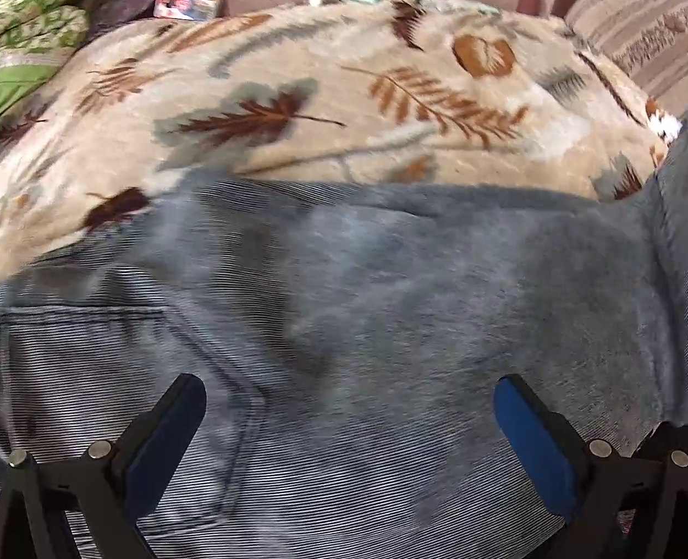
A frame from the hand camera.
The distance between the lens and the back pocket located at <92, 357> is 120 millimetres.
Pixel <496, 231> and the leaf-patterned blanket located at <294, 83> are 233 millimetres apart.
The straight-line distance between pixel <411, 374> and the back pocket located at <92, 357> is 147 millimetres.
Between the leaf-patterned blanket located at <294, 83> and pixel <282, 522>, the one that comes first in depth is pixel <282, 522>.
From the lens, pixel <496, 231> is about 178 millimetres away.
